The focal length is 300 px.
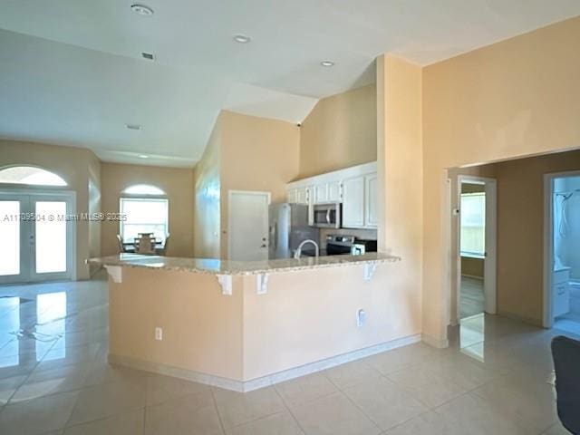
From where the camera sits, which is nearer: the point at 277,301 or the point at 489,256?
the point at 277,301

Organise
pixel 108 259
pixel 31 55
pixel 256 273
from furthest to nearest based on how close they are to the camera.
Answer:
1. pixel 31 55
2. pixel 108 259
3. pixel 256 273

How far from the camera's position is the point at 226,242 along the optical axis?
5.73m

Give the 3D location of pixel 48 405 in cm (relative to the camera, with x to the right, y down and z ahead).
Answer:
(-185, 144, 232)

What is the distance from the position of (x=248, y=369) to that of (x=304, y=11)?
304 cm

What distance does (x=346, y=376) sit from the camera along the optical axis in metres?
2.76

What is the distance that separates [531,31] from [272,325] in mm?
3476

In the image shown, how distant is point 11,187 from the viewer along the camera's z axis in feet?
21.4

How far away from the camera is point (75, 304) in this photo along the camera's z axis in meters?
5.11

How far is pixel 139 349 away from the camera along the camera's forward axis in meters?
2.89

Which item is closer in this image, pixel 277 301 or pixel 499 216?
pixel 277 301

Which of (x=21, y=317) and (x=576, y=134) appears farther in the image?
(x=21, y=317)

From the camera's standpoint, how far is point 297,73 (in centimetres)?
394

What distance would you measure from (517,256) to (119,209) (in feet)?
31.8

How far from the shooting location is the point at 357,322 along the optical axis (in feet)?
10.2

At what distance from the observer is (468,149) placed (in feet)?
10.4

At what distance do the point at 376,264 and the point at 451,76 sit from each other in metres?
2.22

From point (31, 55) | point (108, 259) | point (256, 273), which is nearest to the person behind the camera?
point (256, 273)

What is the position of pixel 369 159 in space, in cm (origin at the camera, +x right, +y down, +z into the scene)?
(121, -88, 461)

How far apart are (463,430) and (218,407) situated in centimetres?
174

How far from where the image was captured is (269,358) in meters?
2.62

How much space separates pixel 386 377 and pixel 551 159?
3626 mm

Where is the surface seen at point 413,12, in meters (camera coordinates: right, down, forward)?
(1.04, -1.72, 2.53)
